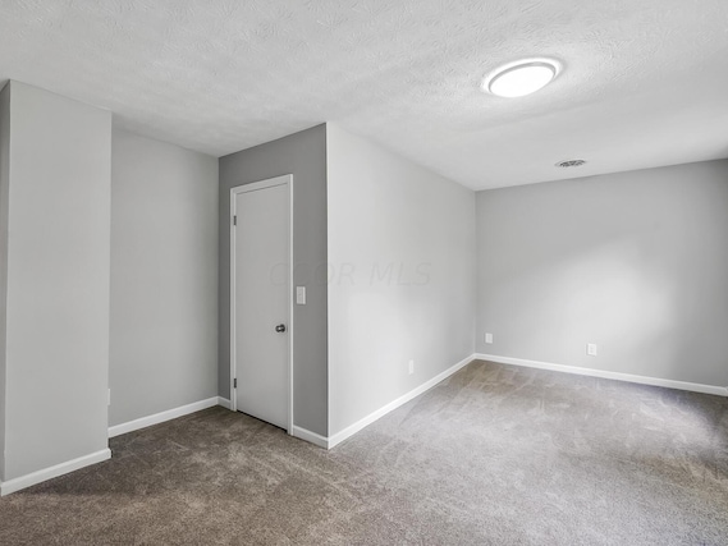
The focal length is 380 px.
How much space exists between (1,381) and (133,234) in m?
1.31

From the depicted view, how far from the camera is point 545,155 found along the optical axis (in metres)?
3.76

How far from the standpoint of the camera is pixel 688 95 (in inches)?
97.1

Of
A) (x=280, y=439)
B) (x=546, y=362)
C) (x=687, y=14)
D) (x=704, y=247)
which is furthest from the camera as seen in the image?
(x=546, y=362)

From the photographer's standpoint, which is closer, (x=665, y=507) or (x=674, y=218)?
(x=665, y=507)

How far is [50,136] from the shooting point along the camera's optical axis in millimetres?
2277

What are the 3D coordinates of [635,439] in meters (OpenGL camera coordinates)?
(2.07, -1.27, -3.02)

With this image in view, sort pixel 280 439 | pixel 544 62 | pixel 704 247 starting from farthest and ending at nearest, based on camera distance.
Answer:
pixel 704 247
pixel 280 439
pixel 544 62

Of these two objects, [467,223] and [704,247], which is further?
[467,223]

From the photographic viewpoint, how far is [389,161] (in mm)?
3547

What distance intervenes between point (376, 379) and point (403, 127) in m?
2.11

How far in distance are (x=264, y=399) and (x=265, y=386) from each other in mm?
112

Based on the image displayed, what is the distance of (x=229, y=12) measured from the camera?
158 cm

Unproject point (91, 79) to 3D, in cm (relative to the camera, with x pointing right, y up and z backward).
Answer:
(-156, 110, -213)

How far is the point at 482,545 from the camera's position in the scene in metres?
1.85

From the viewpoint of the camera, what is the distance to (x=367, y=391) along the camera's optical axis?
3263mm

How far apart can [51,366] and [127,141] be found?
1.75 m

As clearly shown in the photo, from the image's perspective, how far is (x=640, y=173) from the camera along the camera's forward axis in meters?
4.41

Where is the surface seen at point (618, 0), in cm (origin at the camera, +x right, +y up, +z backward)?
(102, 110, -159)

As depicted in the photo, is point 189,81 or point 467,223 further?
point 467,223

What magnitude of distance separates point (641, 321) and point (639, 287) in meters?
0.39

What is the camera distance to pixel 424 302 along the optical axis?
4.15 meters

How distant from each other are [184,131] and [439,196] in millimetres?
2748
